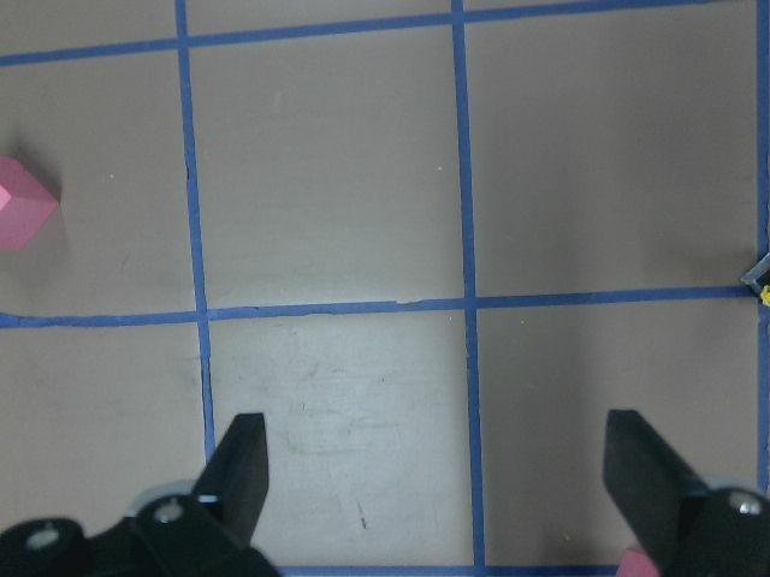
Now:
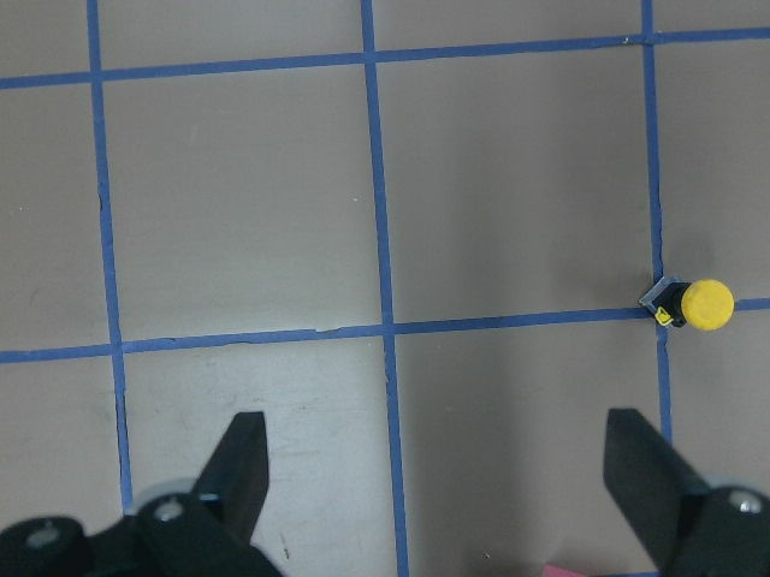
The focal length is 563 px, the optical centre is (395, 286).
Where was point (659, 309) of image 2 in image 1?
[766, 288]
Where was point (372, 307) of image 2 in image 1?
[454, 279]
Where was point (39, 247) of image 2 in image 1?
[128, 214]
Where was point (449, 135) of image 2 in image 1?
[540, 100]
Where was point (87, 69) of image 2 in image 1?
[173, 35]
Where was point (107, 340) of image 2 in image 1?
[193, 307]
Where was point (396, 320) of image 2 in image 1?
[478, 293]
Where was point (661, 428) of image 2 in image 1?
[758, 414]
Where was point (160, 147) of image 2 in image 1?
[244, 115]
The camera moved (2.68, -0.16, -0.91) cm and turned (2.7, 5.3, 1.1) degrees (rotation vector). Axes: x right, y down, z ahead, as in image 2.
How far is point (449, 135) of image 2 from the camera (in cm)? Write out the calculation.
In image 1: (540, 100)
Lens distortion: small
With the camera's turn undone = (540, 100) rotated by (-2.7, -5.3, -1.1) degrees = (481, 130)
Shift in x = 481 - 449 = 32 px
Pixels from centre = 481 - 395 = 86 px
Depth = (focal length * move right - pixels from centre * move ahead) / shift = (563 * 2.68 - 86 * (-0.91)) / 32 = (1508.84 - (-78.26)) / 32 = 1587.1 / 32 = 49.6 cm
